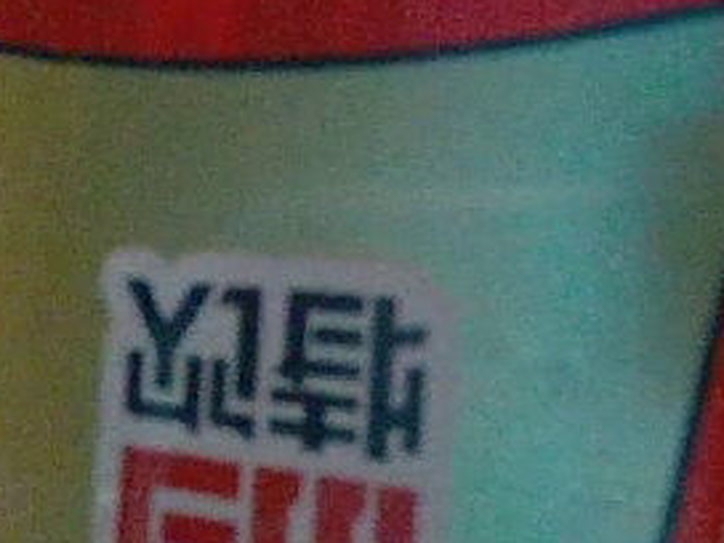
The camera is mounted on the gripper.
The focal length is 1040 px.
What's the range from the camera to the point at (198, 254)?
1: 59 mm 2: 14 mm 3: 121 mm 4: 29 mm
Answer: 1
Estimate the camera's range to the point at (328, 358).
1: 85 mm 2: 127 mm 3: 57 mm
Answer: 3
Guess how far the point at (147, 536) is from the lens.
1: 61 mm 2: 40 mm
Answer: 1
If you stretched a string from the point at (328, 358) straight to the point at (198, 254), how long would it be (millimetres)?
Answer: 9 mm.
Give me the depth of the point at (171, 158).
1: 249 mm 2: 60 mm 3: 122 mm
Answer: 2
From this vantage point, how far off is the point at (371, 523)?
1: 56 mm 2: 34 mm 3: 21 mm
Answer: 1
